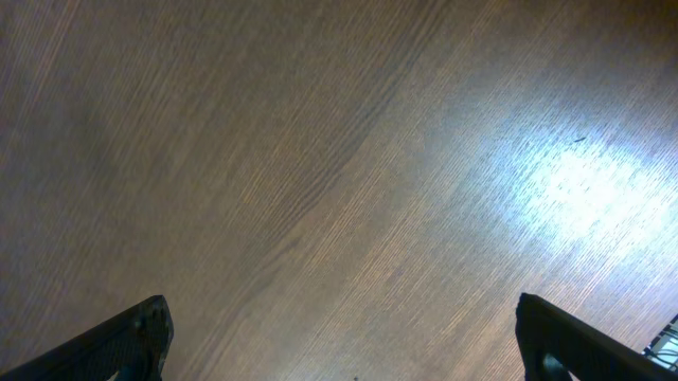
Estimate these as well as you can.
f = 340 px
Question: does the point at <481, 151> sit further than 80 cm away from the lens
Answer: no

